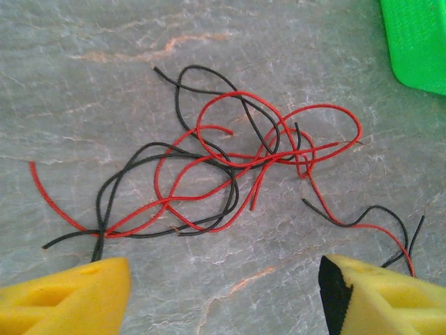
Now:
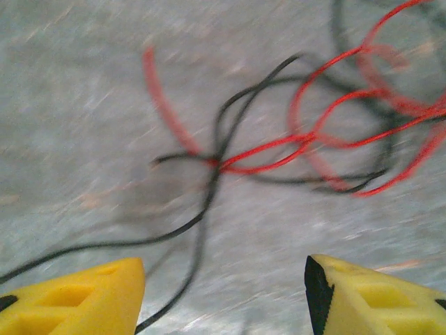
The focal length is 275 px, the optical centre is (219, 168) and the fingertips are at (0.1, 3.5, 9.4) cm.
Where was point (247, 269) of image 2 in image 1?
[142, 306]
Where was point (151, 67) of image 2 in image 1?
[36, 173]
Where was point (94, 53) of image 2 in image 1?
out of view
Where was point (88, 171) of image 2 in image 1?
out of view
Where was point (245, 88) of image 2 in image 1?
[115, 173]
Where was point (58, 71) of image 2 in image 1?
out of view
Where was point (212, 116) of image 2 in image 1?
[92, 200]
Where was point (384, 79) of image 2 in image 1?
[219, 144]
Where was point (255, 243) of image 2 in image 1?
[144, 285]
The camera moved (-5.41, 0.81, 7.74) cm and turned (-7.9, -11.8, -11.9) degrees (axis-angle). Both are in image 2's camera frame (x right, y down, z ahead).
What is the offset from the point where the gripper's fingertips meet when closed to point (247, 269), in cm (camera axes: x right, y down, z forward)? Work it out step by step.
Match in image 1: (142, 306)
Lens distortion: small
With the camera's turn undone = (142, 306) rotated by (7.9, 11.8, 11.9) degrees = (182, 246)
Disparity in x = 182 - 247 = -65 px
Pixels from centre = 182 - 219 = -37 px
Depth = (focal length · move right - pixels from centre · move ahead) / disparity = (275 · (-5.41) - (-37) · 7.74) / (-65) = (-1487.75 - (-286.38)) / (-65) = -1201.37 / (-65) = 18.5 cm
Right of the camera = (x - centre x) · depth / focal length = (247 - 219) · 18.5 / 275 = 1.9 cm
Down from the camera = (y - centre y) · depth / focal length = (269 - 168) · 18.5 / 275 = 6.8 cm
Offset = (right, down, depth) - fingertips = (1.9, 6.8, 18.5) - (0.1, 3.5, 9.4) = (1.8, 3.3, 9.1) cm
Between the fingers? no
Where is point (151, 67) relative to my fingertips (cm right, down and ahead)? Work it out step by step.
Match in image 1: (36, 173)
Lens distortion: small
With the camera's turn undone = (36, 173) rotated by (7.9, 11.8, 11.9) degrees = (113, 107)
Disparity in y = 107 - 67 = 40 px
Pixels from centre = 107 - 168 = -61 px
Depth = (focal length · move down - pixels from centre · move ahead) / disparity = (275 · 0.81 - (-61) · 7.74) / 40 = (222.75 - (-472.14)) / 40 = 694.89 / 40 = 17.4 cm
Right of the camera = (x - centre x) · depth / focal length = (151 - 219) · 17.4 / 275 = -4.3 cm
Down from the camera = (y - centre y) · depth / focal length = (67 - 168) · 17.4 / 275 = -6.4 cm
Offset = (right, down, depth) - fingertips = (-4.3, -6.4, 17.4) - (0.1, 3.5, 9.4) = (-4.4, -9.9, 8.0) cm
Between the fingers? no
